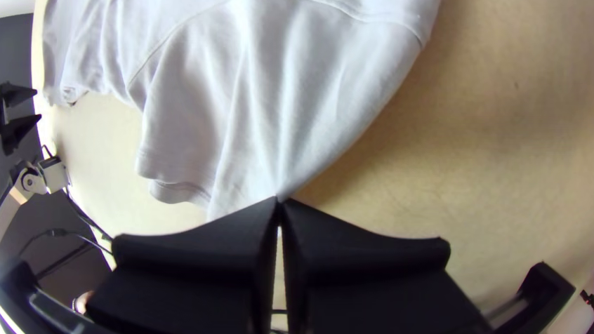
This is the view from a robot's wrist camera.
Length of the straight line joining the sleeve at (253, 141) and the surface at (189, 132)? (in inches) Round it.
2 inches
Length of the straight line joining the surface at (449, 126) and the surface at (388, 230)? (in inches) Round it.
3 inches
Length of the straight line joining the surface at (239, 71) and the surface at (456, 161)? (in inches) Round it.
5 inches
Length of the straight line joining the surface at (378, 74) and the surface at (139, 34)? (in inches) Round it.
6 inches
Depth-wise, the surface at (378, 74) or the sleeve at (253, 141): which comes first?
the surface at (378, 74)
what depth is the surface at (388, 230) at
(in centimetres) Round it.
14 centimetres
